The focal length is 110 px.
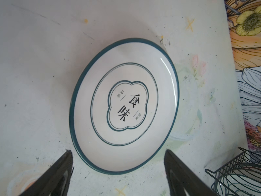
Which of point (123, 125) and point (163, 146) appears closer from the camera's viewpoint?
point (123, 125)

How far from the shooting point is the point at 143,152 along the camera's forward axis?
7.70 inches

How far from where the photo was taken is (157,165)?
25.4cm

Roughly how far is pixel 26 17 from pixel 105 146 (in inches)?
6.35

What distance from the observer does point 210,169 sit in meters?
0.421

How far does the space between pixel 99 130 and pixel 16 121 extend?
0.298 feet

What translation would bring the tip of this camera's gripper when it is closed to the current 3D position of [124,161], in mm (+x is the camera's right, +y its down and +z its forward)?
(1, 43, 77)

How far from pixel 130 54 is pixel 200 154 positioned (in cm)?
36.1

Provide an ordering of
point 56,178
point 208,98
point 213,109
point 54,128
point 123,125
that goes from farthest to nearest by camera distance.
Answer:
point 213,109 > point 208,98 > point 123,125 > point 54,128 > point 56,178

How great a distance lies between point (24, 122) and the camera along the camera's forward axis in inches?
4.35

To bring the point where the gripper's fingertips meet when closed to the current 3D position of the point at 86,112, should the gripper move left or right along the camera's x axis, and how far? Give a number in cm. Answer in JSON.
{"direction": "left", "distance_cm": 4.1}

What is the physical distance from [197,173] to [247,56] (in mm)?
339

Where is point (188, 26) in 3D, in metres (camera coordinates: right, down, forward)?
(0.110, -0.128, 0.219)

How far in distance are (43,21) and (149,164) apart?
274mm

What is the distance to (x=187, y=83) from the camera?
25.3 cm

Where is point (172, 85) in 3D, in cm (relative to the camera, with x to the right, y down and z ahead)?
(7.2, -2.1, 20.1)

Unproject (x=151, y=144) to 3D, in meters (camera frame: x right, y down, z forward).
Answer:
(0.036, 0.077, 0.205)

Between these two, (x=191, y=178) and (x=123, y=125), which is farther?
(x=123, y=125)

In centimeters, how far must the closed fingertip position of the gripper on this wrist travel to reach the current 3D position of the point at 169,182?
4.5

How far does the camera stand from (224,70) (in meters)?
0.330

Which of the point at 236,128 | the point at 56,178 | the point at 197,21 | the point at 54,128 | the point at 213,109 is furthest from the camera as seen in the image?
the point at 236,128

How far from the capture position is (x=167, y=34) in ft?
0.640

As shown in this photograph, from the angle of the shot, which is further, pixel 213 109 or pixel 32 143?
pixel 213 109

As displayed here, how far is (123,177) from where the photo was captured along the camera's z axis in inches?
8.14

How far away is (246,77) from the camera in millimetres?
370

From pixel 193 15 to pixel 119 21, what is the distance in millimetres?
162

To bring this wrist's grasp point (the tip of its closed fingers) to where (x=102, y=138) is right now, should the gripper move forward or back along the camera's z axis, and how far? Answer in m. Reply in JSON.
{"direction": "forward", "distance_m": 0.053}
